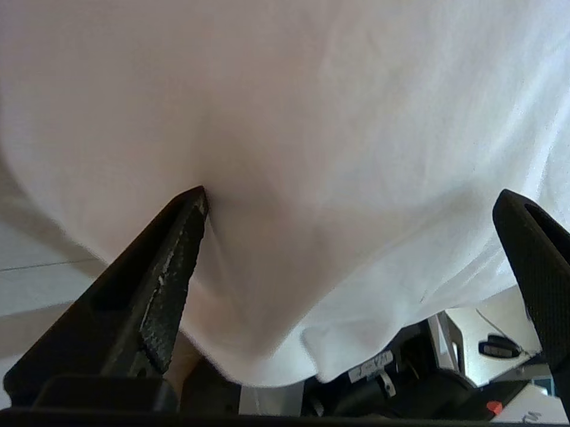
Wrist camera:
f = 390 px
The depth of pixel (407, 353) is 60.8 centimetres.
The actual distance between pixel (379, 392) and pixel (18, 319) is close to 52.4 centimetres.
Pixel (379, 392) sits 57.1 centimetres from the camera.
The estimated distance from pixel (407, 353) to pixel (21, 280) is 57.7 centimetres.
